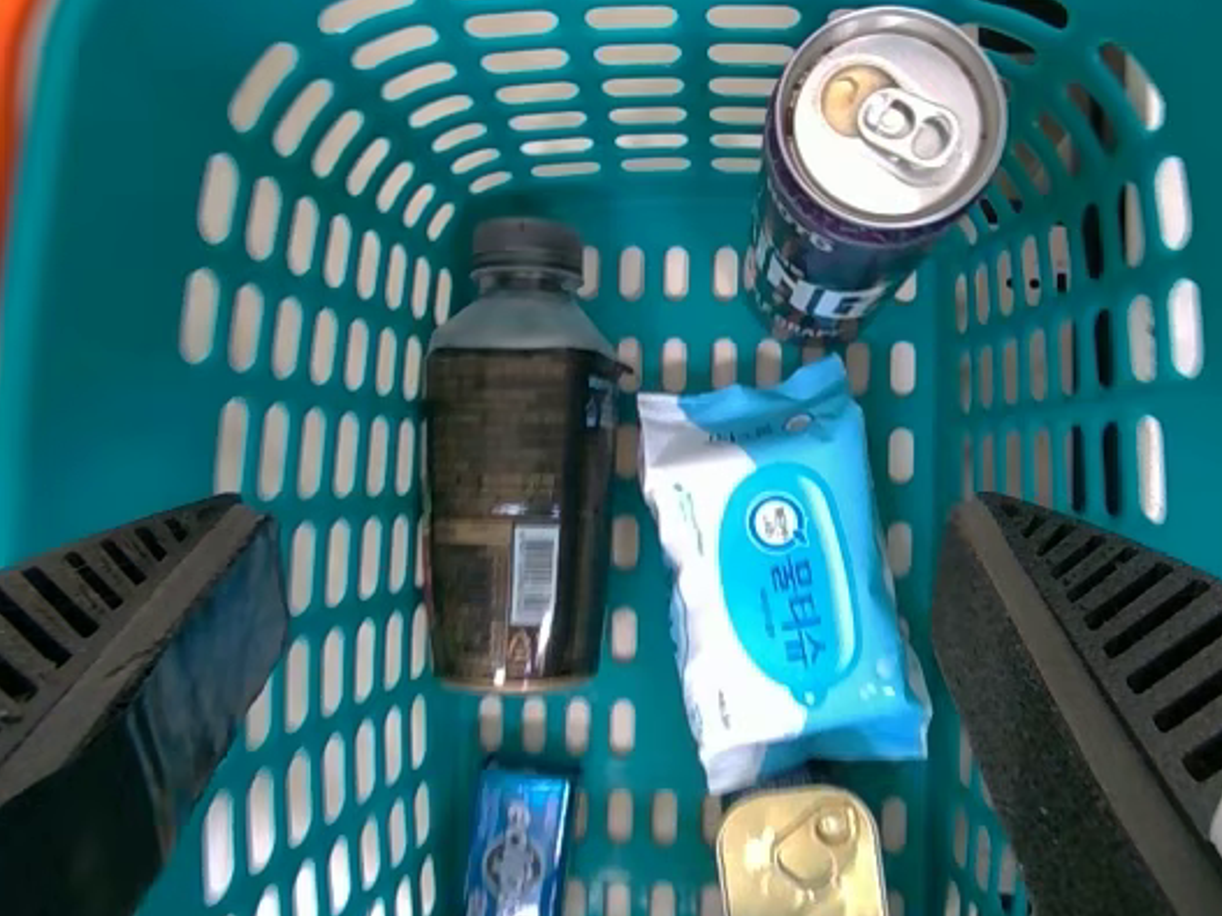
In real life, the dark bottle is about 163 millimeters long.
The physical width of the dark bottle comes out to 64 millimeters.
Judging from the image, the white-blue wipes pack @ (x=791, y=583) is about 140 millimeters long.
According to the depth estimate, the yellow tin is 310 millimeters from the camera.
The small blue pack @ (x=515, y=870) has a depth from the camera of 340 millimeters.
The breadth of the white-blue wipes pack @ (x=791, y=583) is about 73 millimeters.
